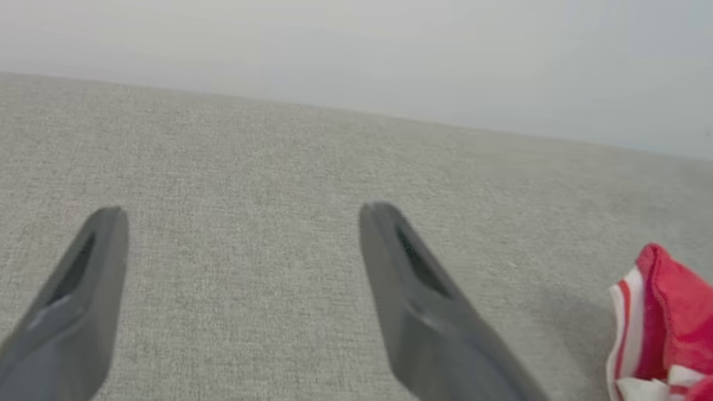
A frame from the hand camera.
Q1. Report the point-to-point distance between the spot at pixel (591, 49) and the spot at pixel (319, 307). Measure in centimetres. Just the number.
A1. 51.7

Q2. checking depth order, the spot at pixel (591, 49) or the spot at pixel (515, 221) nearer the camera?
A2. spot at pixel (515, 221)

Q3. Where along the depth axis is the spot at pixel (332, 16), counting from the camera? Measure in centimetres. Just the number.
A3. 56.3

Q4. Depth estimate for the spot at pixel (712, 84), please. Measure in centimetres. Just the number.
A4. 73.5

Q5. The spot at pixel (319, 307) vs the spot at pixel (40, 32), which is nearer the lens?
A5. spot at pixel (319, 307)

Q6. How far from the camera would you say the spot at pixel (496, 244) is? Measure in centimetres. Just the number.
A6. 34.3

